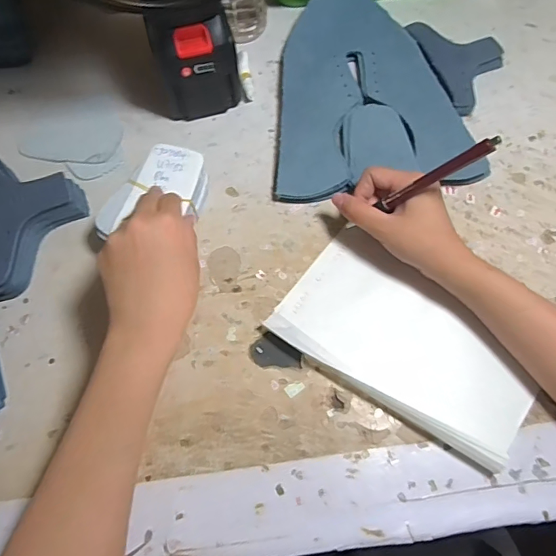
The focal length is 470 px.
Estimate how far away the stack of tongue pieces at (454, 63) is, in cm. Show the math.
Endpoints: (413, 22), (471, 114)
Real size: about 11.5 cm
Size in the image = sqrt((471 - 413)^2 + (114 - 22)^2) = 109 px
Depth = focal length * real size / size in the image = 470 * 11.5 / 109 = 49.6 cm
